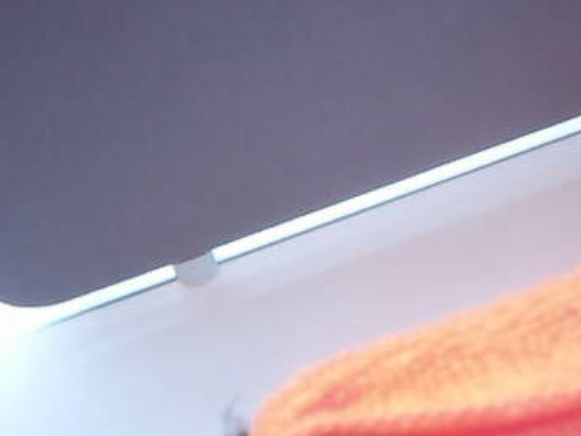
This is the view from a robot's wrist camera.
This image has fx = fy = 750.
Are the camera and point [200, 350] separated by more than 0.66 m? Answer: No.
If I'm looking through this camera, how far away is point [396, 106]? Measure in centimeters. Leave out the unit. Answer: 38.5
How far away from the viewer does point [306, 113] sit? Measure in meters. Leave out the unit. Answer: 0.372
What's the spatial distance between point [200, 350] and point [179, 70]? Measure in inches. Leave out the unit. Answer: 5.7
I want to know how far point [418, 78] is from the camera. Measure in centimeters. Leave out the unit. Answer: 37.8
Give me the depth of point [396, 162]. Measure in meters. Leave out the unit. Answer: 0.410
